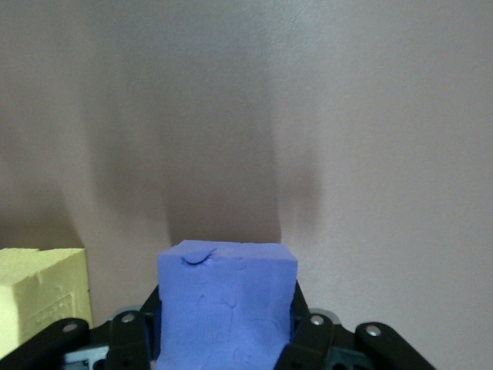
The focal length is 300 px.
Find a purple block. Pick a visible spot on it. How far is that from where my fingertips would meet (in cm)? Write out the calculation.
Where the fingertips would meet: at (230, 301), depth ≈ 16.4 cm
Purple block: at (226, 293), depth ≈ 12.6 cm
Forward = object depth - fingertip depth = 12.6 - 16.4 = -3.8 cm
Right of the fingertips ≈ 0.1 cm
Down from the fingertips ≈ -1.8 cm
Distance = sqrt(forward^2 + right^2 + down^2) = sqrt((-3.8)^2 + 0.1^2 + (-1.8)^2) = 4.2 cm
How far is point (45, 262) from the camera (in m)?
0.174
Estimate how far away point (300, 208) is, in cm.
19.0
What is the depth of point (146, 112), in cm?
18.8
